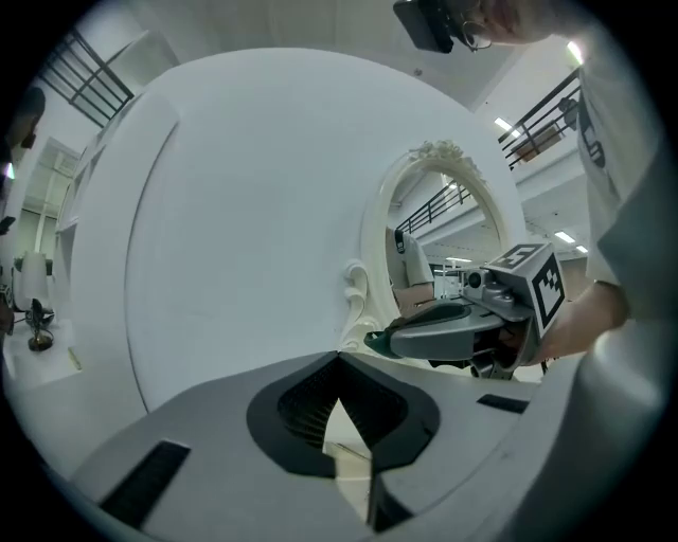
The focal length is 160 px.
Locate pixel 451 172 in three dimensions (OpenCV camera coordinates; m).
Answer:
(0.385, -0.331, 0.423)

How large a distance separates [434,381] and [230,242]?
488mm

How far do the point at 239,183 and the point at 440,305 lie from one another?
22.16 inches

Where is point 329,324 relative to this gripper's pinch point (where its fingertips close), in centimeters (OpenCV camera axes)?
(-2.7, 8.1, 27.1)

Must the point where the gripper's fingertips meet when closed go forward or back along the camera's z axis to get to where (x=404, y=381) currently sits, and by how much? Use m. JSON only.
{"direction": "back", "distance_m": 0.048}

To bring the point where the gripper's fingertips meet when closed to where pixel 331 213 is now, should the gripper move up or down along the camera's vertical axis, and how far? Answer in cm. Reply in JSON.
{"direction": "up", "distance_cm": 20.0}

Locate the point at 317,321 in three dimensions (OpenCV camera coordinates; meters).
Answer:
(-0.050, 0.127, 0.380)

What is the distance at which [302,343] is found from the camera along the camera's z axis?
14.75 inches

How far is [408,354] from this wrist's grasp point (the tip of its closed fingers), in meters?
0.06

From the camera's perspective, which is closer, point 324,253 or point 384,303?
point 384,303

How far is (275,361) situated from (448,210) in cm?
448.9

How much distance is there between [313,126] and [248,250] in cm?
45.4

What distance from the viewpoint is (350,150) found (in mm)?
416

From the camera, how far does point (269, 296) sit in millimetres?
380

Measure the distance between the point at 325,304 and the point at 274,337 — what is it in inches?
6.16

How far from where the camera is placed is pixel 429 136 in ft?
1.41

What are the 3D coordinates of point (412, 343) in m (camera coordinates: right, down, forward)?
(0.064, 0.064, 0.123)

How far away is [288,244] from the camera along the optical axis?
0.39 meters

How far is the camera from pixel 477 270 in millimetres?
144

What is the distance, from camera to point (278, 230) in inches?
15.47

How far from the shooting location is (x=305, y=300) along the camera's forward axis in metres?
0.38

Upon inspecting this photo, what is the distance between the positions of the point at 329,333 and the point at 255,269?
0.25 metres

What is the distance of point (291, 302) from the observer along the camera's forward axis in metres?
0.38

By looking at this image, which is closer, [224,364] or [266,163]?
[224,364]
